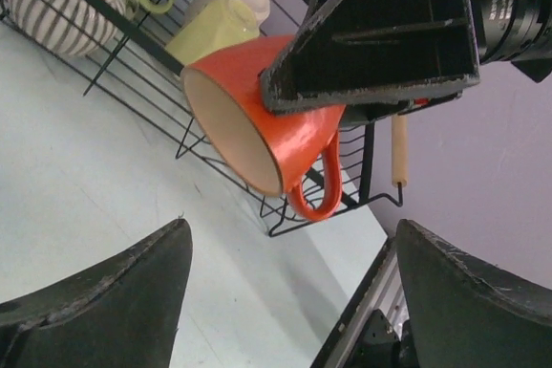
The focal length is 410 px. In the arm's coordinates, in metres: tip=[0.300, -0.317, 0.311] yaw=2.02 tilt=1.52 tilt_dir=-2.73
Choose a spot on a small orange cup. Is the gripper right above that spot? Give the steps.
Small orange cup: at (269, 145)
Where the gripper would land: (39, 363)
Gap right in the image: about -0.021 m (measured in the arm's xy plane; from this camera angle, the point appears right of the landing spot)
Gap up in the image: about 0.020 m
Image right, in the arm's axes = (cos(yaw), sin(yaw)) = (cos(2.02), sin(2.02)) = (-0.434, 0.901)
Image up, in the arm's axes = (-sin(yaw), cos(yaw)) = (-0.901, -0.434)
Move = gap right * image right + gap up * image up = -0.021 * (-0.434, 0.901) + 0.020 * (-0.901, -0.434) = (-0.009, -0.028) m
Goal = tip + move = (0.300, -0.317) + (-0.009, -0.028) = (0.291, -0.345) m
Distance to move = sqrt((-0.009)^2 + (-0.028)^2) = 0.029 m
Lined up (within 0.02 m)? 0.029 >= 0.02, so no
